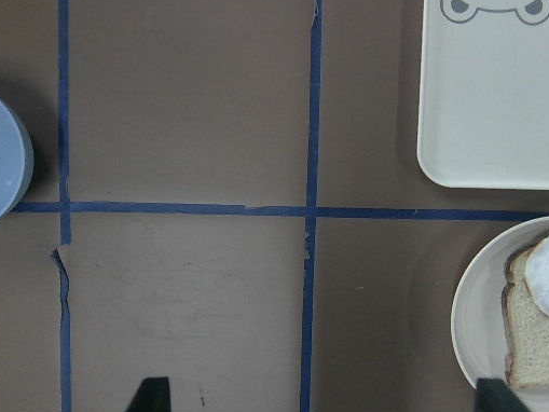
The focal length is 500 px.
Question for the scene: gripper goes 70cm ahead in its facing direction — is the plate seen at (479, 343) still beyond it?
No.
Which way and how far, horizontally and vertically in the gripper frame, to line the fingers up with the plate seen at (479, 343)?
Right: 17.8cm and down: 10.7cm.
